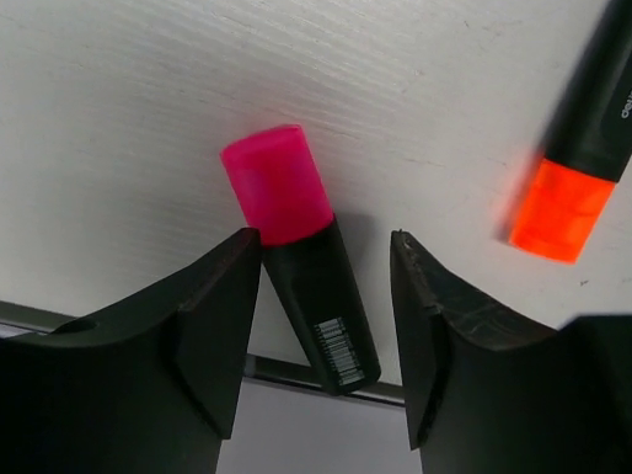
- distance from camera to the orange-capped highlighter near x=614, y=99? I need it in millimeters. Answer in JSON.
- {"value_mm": 148}
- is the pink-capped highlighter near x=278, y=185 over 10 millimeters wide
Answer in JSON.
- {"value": true}
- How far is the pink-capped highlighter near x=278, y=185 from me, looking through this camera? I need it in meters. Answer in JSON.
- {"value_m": 0.144}
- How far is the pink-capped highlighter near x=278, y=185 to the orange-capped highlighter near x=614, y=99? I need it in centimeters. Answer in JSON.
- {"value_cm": 10.7}
